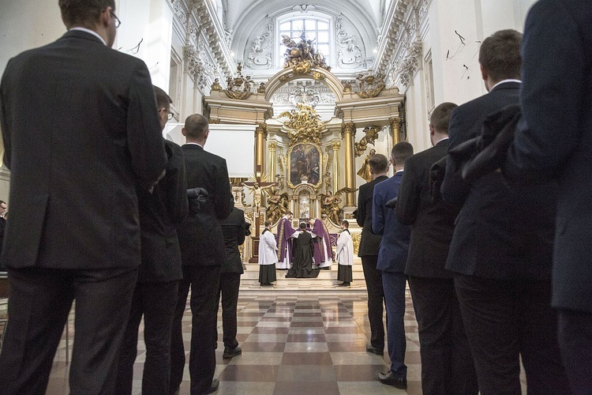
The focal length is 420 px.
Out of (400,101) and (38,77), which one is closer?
(38,77)

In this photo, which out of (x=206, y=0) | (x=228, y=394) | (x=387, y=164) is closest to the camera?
(x=228, y=394)

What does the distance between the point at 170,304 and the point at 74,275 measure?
69 centimetres

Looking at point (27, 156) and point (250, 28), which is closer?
point (27, 156)

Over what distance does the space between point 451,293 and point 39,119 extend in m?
2.00

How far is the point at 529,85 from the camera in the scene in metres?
1.00

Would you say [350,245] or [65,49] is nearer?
[65,49]

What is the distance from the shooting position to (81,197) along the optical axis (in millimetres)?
1385

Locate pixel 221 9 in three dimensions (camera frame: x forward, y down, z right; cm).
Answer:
(1983, -875, -348)

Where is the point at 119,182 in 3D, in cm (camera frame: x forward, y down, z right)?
(147, -5, -61)

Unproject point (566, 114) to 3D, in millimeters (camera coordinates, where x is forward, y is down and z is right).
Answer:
(948, -184, 603)

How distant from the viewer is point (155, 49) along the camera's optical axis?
31.8ft

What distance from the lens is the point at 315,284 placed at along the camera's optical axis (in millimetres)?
10898

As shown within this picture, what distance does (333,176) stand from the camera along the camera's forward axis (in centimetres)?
1948

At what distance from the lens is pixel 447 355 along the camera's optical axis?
7.18ft

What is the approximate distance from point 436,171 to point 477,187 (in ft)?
0.87

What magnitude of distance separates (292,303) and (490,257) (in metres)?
6.77

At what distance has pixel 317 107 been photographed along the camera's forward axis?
2214 centimetres

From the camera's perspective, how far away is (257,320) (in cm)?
574

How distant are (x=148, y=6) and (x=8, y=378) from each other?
10.1m

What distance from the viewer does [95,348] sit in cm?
137

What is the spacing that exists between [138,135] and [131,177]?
16 centimetres

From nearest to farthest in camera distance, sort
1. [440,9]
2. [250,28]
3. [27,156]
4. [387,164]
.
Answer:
[27,156]
[387,164]
[440,9]
[250,28]
